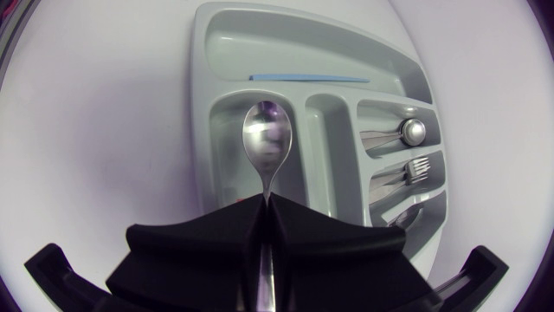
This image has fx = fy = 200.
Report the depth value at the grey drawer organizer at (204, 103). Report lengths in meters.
0.115 m.
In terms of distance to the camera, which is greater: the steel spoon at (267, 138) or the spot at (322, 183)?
The spot at (322, 183).
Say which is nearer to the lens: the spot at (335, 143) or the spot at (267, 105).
The spot at (267, 105).
